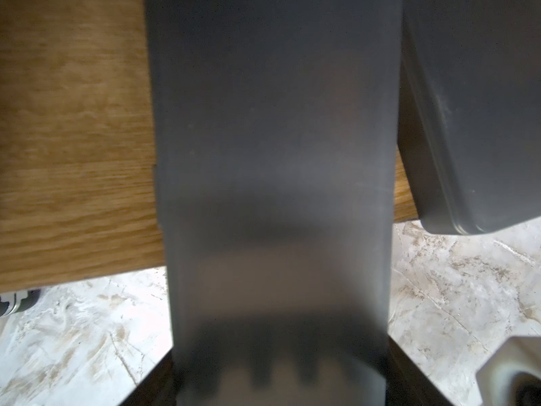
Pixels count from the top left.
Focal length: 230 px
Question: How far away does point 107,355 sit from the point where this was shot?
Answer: 23.3 centimetres

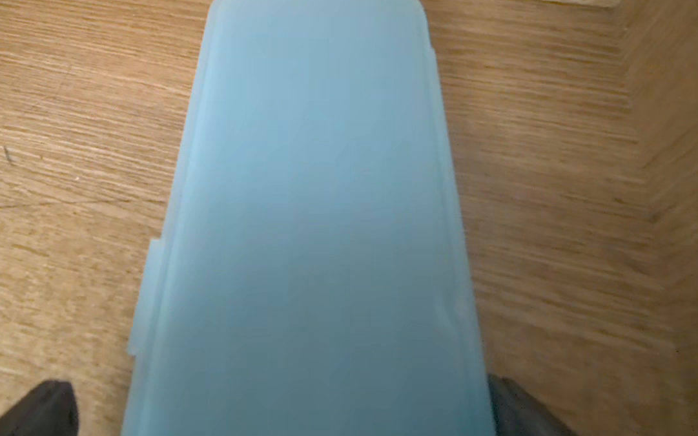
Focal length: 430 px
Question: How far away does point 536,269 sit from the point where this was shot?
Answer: 12.9 centimetres

